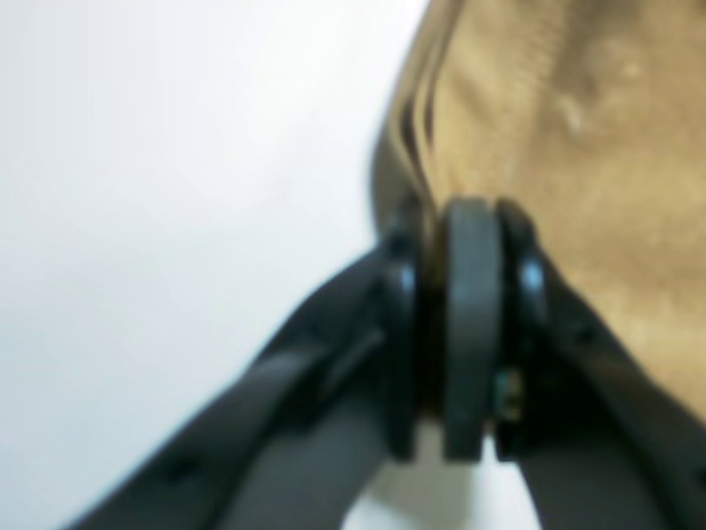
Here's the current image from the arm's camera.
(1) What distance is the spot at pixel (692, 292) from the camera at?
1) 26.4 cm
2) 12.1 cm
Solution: 2)
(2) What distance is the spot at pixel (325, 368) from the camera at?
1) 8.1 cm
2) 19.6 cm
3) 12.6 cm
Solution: 1)
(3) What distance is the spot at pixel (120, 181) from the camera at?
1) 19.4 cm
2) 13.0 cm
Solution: 2)
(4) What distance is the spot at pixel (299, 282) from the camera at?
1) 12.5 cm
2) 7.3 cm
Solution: 1)
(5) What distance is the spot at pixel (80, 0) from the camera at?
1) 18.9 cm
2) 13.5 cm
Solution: 2)
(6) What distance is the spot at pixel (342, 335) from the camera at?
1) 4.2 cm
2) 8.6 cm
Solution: 2)
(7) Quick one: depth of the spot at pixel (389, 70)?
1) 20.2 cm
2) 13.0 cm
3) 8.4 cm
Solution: 2)
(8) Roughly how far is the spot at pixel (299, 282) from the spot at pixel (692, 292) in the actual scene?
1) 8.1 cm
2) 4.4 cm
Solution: 1)
